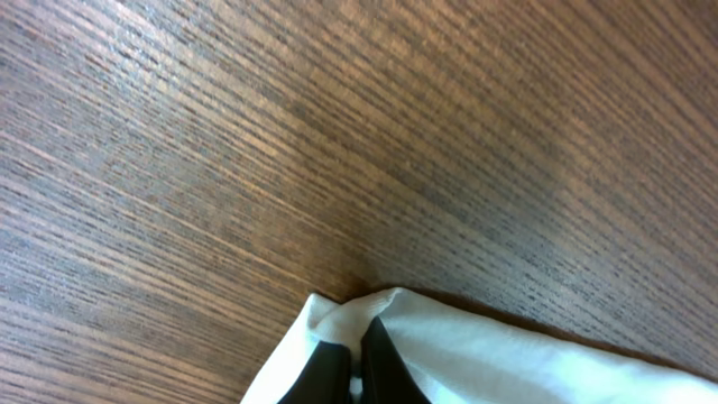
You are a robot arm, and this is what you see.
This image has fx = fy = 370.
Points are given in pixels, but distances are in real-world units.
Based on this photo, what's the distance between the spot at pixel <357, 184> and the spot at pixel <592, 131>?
6.4 centimetres.
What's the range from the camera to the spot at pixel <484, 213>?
9.6 centimetres.
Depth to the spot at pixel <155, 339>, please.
9.0 centimetres.
